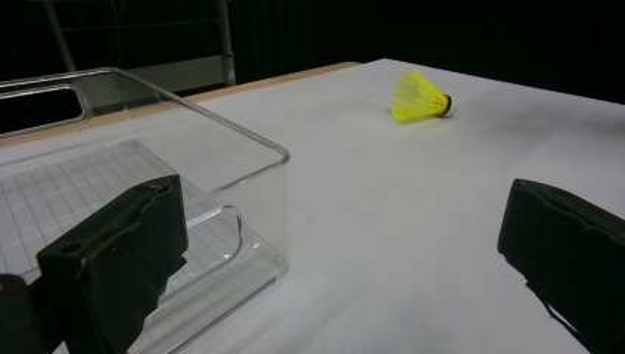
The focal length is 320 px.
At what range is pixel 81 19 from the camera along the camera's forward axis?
4.713ft

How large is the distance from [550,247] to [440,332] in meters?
0.114

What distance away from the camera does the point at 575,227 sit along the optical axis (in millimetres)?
65

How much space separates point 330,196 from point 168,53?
5.803 feet

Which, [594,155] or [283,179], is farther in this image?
[594,155]

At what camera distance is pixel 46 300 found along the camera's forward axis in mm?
54

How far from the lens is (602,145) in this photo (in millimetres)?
357

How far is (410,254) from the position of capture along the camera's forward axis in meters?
0.210

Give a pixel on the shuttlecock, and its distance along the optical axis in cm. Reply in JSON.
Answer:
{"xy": [419, 96], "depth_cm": 39.1}

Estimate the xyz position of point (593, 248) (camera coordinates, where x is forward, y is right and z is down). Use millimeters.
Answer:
(62, 55, 14)

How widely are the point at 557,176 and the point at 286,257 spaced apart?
27.2 centimetres

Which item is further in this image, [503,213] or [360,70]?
[360,70]

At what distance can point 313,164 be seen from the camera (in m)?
0.305

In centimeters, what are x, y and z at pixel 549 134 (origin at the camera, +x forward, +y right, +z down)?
(38.0, 28.3, -5.1)

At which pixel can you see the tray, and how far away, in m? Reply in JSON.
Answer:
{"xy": [243, 140], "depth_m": 0.179}

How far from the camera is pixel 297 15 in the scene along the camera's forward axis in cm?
181.4

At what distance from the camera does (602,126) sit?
0.407 m

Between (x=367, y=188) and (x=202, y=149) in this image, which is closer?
(x=202, y=149)

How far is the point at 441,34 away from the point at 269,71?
1.263m
